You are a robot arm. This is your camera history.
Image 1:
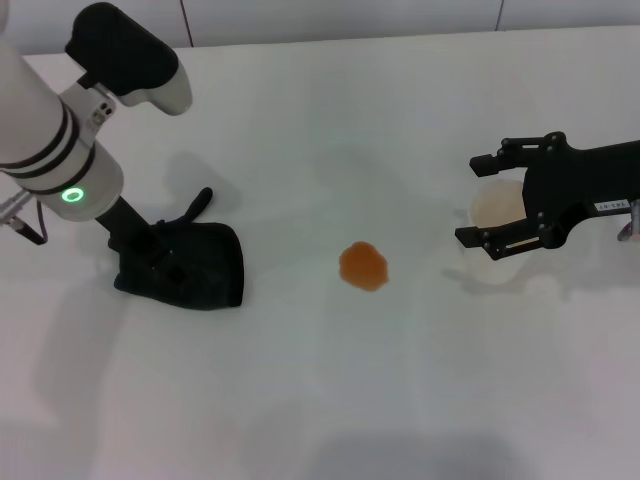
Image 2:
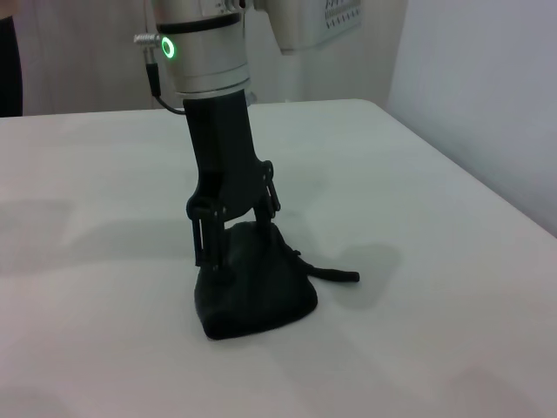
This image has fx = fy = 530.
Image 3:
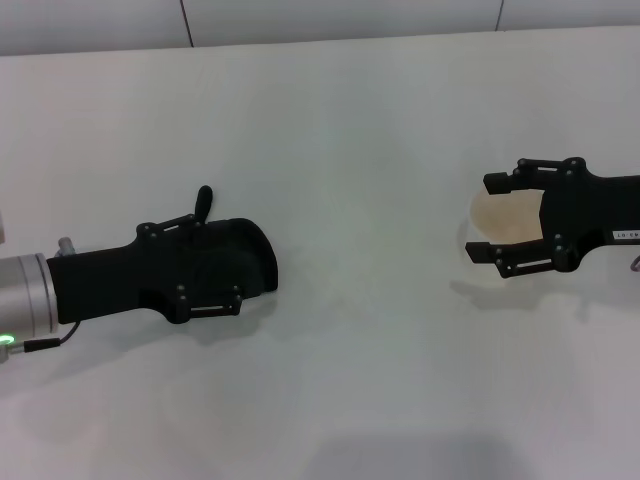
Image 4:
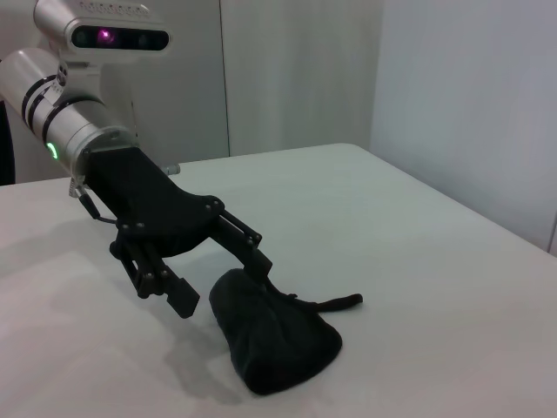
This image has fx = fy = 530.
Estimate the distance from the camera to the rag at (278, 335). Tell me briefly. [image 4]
16.1 in.

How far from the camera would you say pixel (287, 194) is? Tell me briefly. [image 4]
It's roughly 27.1 in from the lens.

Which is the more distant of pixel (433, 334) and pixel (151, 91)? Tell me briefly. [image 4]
Pixel (151, 91) is farther.

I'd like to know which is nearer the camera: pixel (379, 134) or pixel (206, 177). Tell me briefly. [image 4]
Pixel (206, 177).

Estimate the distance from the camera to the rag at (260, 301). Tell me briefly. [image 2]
That's 15.8 in.

